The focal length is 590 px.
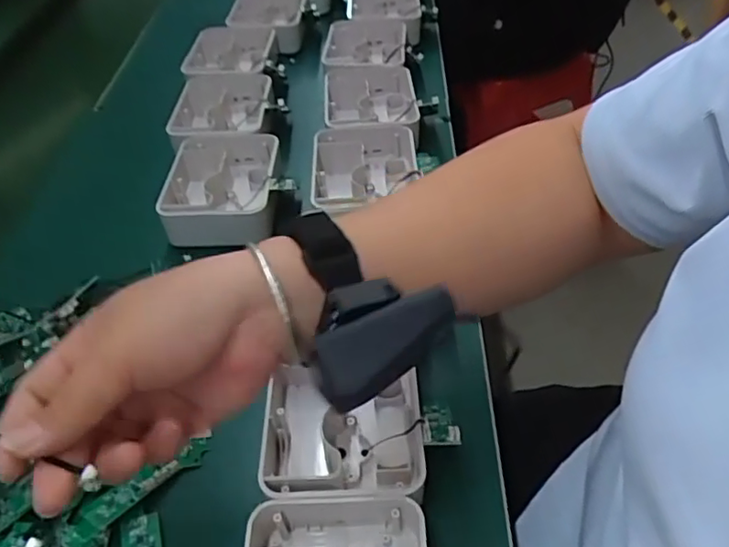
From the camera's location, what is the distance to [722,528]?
0.21 meters

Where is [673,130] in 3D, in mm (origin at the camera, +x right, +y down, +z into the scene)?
(145, -67, 276)

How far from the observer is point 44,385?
27.2 centimetres

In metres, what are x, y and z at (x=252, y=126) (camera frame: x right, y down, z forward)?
(-0.125, -0.164, 0.657)

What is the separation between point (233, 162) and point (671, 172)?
445 millimetres

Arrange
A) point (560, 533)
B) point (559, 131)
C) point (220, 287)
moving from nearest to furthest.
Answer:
point (220, 287) < point (559, 131) < point (560, 533)

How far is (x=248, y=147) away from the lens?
600mm

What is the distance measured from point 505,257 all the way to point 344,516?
0.582ft

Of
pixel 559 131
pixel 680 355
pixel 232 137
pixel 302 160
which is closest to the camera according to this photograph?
pixel 680 355

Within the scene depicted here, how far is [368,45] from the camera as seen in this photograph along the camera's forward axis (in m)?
0.78

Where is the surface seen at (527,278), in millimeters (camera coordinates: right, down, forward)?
(95, 3, 341)

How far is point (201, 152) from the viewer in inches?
22.80

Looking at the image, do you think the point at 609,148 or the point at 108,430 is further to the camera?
the point at 609,148

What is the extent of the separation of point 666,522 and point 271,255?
0.20m

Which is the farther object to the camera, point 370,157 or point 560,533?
point 370,157

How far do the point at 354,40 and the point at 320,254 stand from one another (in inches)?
21.98

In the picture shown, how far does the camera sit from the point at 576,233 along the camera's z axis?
0.34 meters

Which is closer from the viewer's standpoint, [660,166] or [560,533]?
[660,166]

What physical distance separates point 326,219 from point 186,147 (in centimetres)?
33.5

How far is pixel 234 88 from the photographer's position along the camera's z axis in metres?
0.68

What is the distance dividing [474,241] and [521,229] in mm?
29

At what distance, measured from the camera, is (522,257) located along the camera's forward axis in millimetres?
335

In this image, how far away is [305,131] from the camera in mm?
701
